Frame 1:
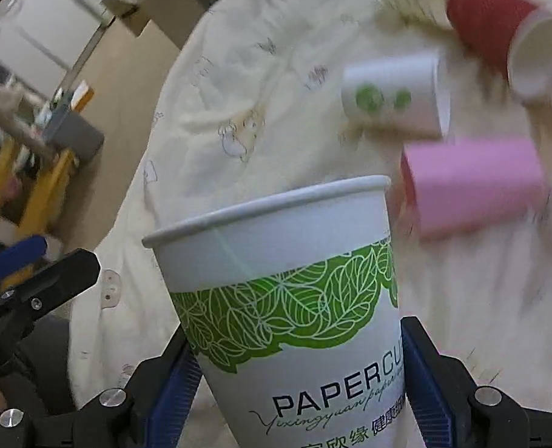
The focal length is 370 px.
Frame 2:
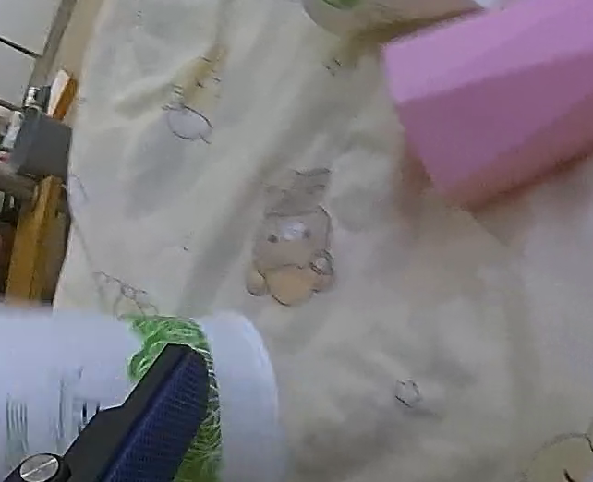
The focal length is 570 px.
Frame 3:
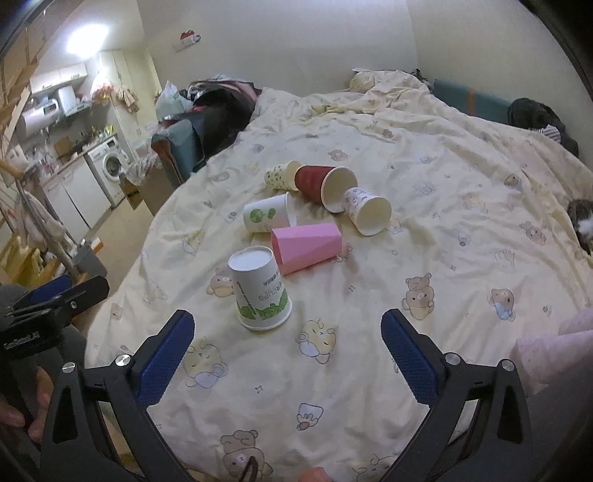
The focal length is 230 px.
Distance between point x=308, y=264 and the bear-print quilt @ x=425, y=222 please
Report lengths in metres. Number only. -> 0.217
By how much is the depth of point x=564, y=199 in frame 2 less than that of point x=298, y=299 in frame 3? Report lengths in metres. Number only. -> 0.110
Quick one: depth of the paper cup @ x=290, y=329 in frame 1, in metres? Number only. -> 0.080
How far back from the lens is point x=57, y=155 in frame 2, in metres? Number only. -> 1.531
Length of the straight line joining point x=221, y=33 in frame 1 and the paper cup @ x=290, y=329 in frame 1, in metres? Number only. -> 0.428
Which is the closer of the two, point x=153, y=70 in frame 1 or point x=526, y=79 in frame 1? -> point x=526, y=79 in frame 1
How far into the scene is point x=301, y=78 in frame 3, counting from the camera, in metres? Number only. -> 1.332
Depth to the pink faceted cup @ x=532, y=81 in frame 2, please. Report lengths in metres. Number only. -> 0.157
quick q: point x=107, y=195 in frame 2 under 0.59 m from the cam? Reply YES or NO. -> YES
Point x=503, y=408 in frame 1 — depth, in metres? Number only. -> 0.064
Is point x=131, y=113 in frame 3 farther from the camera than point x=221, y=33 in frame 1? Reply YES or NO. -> YES
